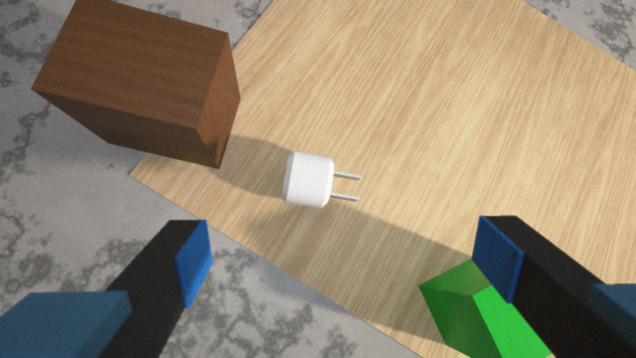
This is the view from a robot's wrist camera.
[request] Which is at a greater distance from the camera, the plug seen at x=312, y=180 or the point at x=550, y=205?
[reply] point at x=550, y=205
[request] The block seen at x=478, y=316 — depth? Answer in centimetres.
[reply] 13.8
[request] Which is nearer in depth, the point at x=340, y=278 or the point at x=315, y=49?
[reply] point at x=340, y=278
